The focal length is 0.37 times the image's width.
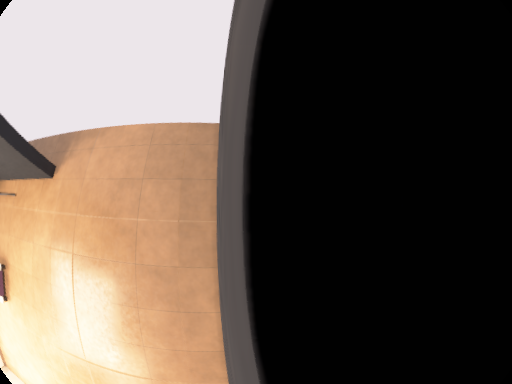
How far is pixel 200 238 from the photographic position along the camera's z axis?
152.5 cm

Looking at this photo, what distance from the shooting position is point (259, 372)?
436mm

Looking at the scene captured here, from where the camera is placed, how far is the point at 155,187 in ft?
5.21

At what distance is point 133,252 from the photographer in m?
1.34

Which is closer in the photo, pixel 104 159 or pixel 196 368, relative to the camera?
pixel 196 368

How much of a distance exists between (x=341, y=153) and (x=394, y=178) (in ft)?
0.22

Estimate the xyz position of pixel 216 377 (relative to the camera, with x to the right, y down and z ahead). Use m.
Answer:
(-0.358, 1.680, 1.072)

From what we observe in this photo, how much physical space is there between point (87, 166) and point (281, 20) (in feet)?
7.43

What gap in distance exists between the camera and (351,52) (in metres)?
0.13

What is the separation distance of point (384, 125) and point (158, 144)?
2.03 m

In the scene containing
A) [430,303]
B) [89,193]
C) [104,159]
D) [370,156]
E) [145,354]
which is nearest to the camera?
[430,303]

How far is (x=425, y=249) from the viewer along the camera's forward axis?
74 mm

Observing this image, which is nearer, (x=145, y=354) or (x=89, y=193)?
(x=145, y=354)

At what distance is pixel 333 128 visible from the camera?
0.17 metres

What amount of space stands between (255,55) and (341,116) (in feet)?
2.04

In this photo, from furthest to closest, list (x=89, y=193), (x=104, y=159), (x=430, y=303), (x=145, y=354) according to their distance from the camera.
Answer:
(x=104, y=159)
(x=89, y=193)
(x=145, y=354)
(x=430, y=303)

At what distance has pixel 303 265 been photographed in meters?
0.23

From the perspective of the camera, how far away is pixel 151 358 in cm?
101.3

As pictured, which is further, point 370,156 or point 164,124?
point 164,124

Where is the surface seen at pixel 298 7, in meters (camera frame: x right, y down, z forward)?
(0.075, -0.326, 0.210)

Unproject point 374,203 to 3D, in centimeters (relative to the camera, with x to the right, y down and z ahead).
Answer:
(8.9, 0.9, 12.1)

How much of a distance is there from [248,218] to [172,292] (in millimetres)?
1205

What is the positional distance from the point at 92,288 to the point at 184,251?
1.06m
